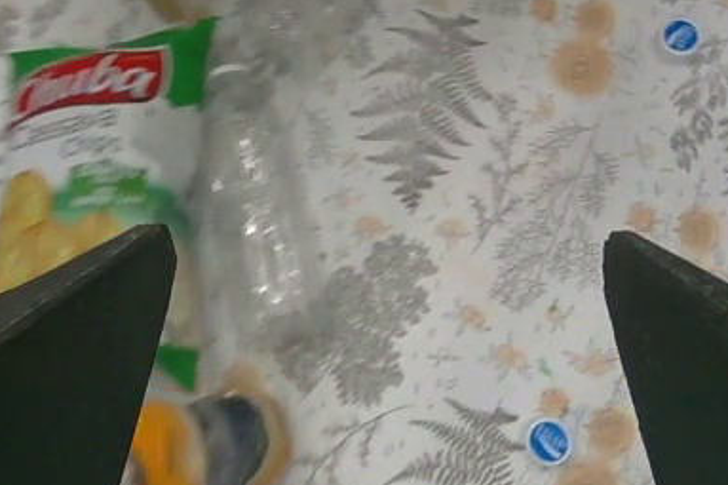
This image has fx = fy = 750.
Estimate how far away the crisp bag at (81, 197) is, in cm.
47.6
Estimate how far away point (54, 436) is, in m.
0.106
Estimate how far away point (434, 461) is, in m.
0.487
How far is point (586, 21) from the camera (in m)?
0.558
